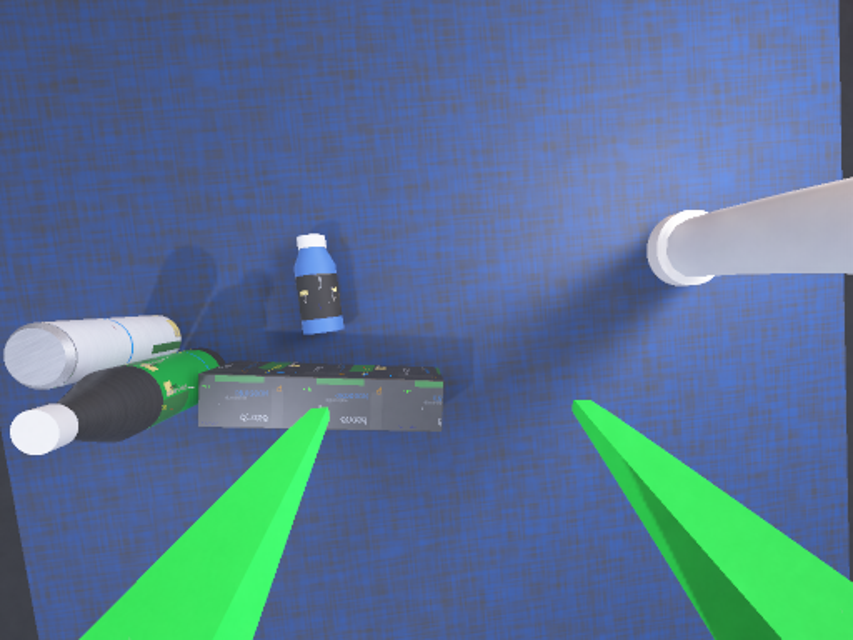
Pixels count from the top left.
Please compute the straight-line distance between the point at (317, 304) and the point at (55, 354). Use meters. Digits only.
0.202
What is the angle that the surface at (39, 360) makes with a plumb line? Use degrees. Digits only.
90
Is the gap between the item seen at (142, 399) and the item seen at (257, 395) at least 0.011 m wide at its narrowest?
No
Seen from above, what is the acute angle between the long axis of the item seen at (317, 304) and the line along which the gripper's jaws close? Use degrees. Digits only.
85
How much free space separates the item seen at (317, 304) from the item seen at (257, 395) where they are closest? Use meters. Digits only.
0.037
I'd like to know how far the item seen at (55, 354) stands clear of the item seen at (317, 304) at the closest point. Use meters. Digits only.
0.144
